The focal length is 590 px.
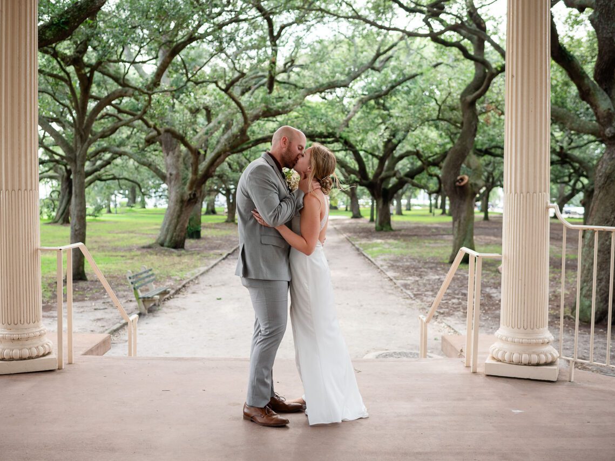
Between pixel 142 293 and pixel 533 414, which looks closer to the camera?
pixel 533 414

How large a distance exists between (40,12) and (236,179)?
23408mm

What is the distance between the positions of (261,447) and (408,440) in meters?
0.83

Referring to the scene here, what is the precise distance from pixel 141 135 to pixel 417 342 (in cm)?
1834

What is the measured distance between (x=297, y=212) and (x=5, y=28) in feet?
8.95

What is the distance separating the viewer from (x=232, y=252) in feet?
64.7

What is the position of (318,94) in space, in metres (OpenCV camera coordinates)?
(0.38, -4.53, 19.53)

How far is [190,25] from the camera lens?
11.5 m

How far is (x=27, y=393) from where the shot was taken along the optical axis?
4010 mm

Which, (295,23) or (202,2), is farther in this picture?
(295,23)

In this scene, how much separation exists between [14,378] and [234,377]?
5.34 ft

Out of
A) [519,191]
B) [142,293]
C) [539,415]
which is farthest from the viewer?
[142,293]

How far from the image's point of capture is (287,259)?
3.68m

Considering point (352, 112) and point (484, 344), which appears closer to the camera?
point (484, 344)

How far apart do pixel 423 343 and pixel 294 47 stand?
40.3 ft

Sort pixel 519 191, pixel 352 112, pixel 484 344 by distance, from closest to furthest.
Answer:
pixel 519 191
pixel 484 344
pixel 352 112

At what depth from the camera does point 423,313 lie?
32.0 feet

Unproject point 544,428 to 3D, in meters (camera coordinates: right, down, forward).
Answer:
(1.41, 1.18, 3.53)

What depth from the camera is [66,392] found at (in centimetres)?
404

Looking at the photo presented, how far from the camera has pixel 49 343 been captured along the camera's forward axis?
460cm

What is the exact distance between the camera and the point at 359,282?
1338cm

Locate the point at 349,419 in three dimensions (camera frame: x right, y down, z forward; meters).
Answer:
(0.26, 1.16, 3.61)

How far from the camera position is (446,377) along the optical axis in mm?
4518
